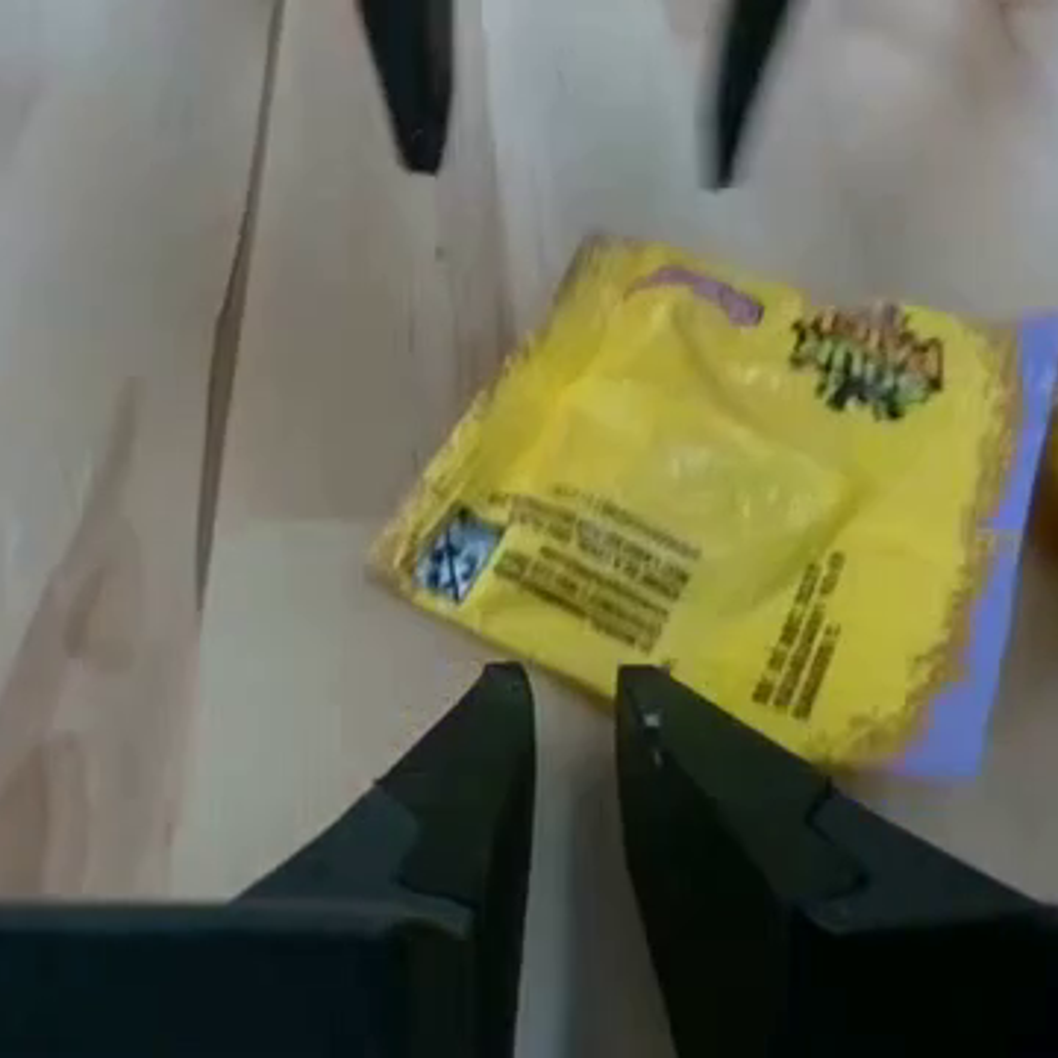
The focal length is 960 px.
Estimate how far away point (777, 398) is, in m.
0.133
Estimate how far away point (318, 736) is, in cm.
11.0
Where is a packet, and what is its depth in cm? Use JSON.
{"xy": [721, 501], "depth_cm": 12.1}
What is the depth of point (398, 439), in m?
0.138
